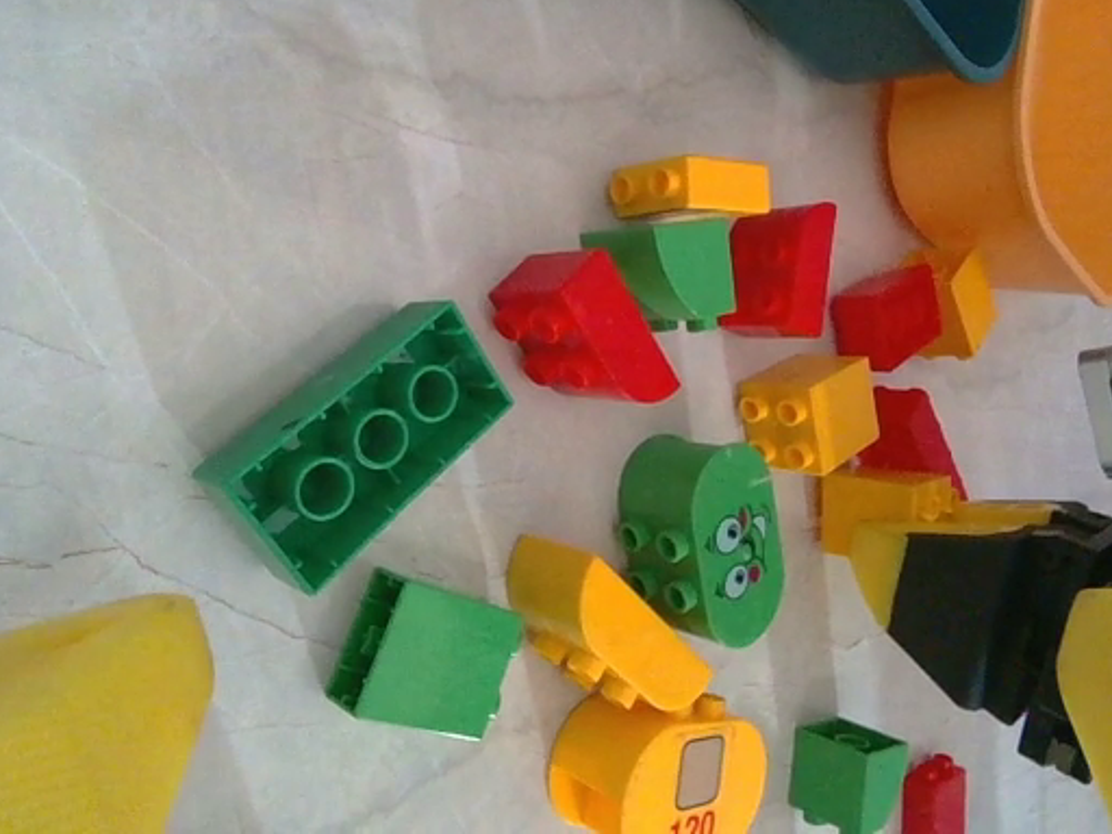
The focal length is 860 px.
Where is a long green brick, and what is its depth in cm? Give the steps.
Location: (357, 465)
Edges: (310, 376), (420, 493)
Size in the image = √((420 - 310)² + (493 - 376)²) = 161 px
True size ≈ 3.6 cm
Depth = focal length · true size / size in the image = 860 · 3.6 / 161 = 19.2 cm
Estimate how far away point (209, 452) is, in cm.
18.3
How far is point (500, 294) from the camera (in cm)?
23.0
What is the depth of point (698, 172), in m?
0.25
